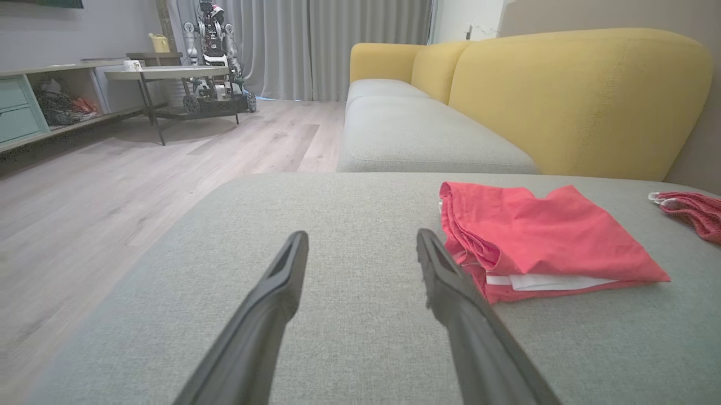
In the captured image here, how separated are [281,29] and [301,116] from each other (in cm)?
145.6

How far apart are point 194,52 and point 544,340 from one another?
313.9 cm

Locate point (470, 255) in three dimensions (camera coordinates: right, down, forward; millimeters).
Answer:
(108, 40, 270)

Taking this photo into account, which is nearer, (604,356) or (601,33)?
(604,356)

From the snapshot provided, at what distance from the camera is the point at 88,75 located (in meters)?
1.771

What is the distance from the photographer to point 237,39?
3.341 metres

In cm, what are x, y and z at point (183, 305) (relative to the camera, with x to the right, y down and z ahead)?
(-16.7, 8.7, 25.6)

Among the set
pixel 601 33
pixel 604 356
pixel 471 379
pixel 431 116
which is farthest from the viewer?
pixel 431 116

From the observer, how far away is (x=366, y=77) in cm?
273.7

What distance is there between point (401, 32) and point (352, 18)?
0.613 meters

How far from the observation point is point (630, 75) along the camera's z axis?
57.9 centimetres

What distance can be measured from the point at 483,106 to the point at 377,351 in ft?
4.037

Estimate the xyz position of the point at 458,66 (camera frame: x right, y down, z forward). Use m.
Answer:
(0.539, -0.820, 1.500)

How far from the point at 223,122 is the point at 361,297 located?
259.6cm

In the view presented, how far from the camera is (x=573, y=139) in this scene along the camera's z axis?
68.7 centimetres

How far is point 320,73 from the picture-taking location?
3.541 meters

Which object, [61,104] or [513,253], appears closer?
[513,253]

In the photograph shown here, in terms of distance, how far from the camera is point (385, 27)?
3.282 meters

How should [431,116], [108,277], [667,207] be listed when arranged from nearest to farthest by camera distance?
[667,207] → [108,277] → [431,116]

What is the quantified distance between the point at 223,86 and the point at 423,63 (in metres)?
1.893

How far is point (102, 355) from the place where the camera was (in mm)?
219

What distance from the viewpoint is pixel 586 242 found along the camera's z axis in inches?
11.04

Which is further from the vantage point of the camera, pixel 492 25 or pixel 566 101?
pixel 492 25
